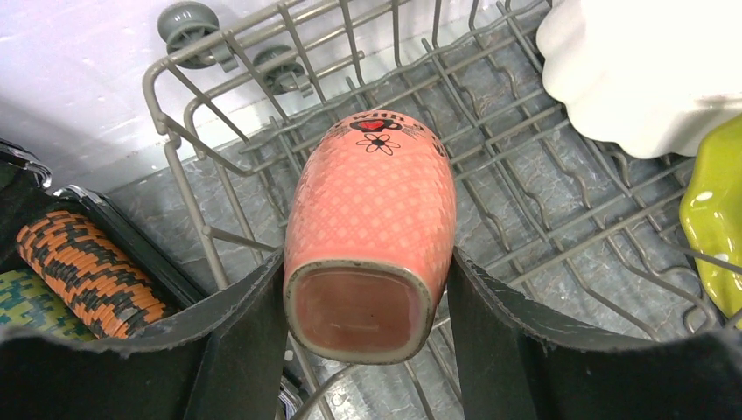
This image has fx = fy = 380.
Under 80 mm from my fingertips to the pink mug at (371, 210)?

yes

